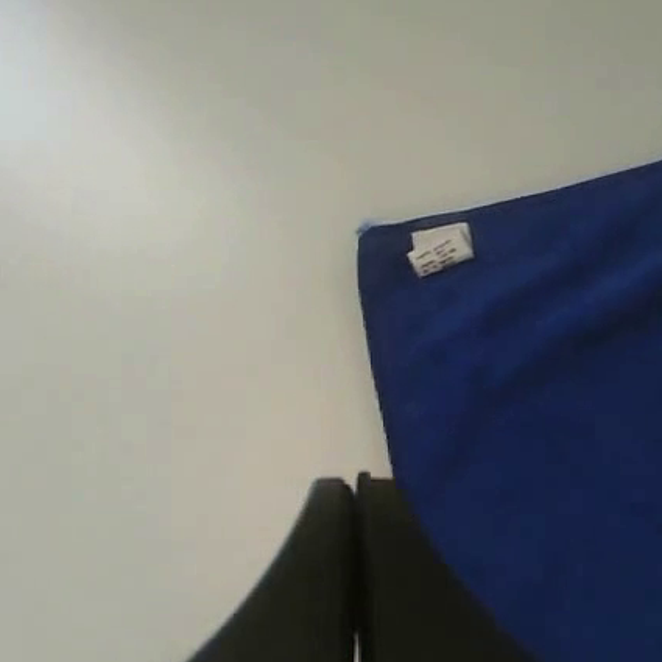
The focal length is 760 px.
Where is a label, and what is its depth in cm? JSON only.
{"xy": [440, 251], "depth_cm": 33.5}
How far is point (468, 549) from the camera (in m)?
0.30
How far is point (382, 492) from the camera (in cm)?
10.9
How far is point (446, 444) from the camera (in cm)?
31.4
